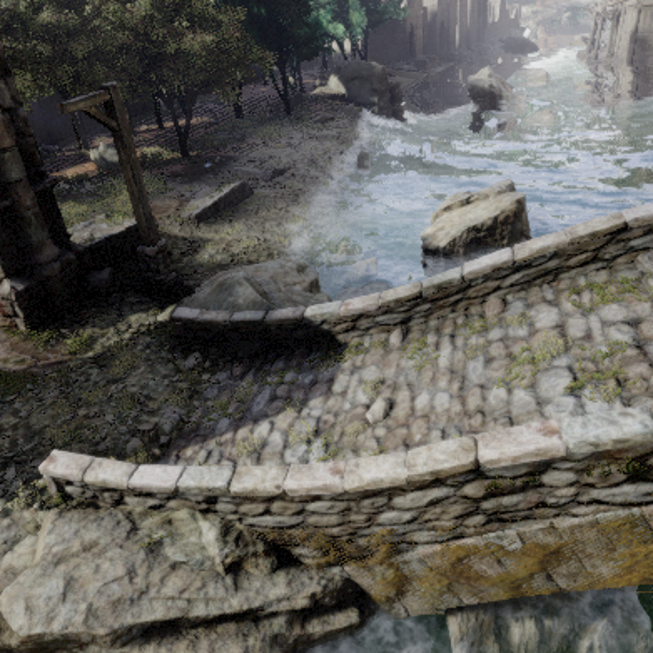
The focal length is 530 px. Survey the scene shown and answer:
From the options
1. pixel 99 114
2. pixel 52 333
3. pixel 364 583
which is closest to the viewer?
pixel 364 583

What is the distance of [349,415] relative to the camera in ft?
25.1

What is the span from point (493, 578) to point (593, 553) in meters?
1.07

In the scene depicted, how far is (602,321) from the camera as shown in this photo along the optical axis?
22.4 feet

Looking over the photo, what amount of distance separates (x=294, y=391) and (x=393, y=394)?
5.67 feet

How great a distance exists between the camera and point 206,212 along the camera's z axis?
17.7 meters

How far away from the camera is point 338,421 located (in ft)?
25.0

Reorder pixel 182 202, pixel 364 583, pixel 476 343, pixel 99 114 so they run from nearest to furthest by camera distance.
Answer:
pixel 364 583
pixel 476 343
pixel 99 114
pixel 182 202

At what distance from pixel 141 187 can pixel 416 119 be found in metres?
32.3

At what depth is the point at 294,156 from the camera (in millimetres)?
26004

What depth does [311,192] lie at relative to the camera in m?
21.5

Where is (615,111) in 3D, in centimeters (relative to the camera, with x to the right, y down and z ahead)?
(2062, -1561, 3865)

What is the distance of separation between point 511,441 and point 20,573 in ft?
18.2

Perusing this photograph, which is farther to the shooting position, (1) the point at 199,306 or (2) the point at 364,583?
(1) the point at 199,306

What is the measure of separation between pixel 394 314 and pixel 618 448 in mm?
4576

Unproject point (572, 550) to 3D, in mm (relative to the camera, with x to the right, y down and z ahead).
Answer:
(2294, 2084, 5392)

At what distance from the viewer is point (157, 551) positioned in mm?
6464

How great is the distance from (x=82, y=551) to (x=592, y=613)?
6133mm

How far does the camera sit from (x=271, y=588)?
6273mm

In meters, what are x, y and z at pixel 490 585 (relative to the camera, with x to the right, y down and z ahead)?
(1.69, 2.68, 5.95)

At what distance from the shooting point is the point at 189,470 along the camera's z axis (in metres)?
6.64

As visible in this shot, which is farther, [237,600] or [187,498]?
[187,498]

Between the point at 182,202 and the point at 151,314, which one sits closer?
the point at 151,314
